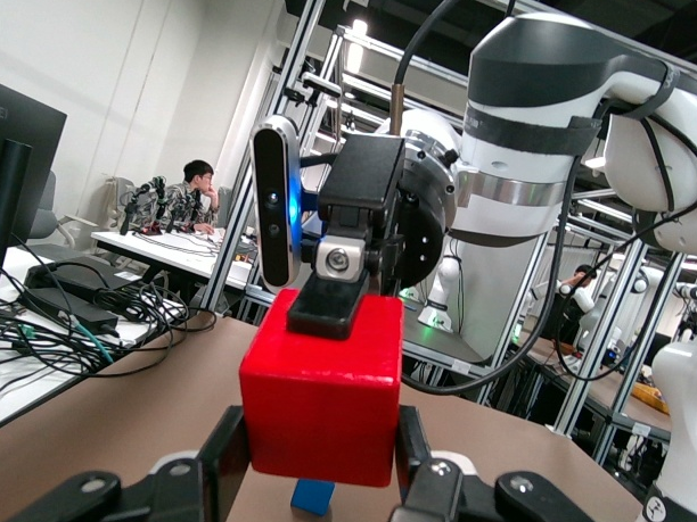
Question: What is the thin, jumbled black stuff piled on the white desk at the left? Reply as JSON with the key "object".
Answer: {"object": "cables"}

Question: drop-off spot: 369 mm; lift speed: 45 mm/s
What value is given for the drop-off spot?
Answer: 369 mm

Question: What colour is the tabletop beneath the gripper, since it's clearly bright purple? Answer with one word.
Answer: Brown

Question: Using depth, how far is the surface at [550, 105] from the dark monitor at pixel [9, 155] in inches? Just the number.
Answer: 33.4

Question: How much extra distance from the camera does the surface at [550, 105] have compared with the surface at [267, 417] in inches? Just the number.
Answer: 7.3

Question: Estimate how far from the lens the dark monitor at pixel [9, 155] is. (in inches) Just the number.
Answer: 29.5

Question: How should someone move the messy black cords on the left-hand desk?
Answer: Untangle them gently, without yanking.

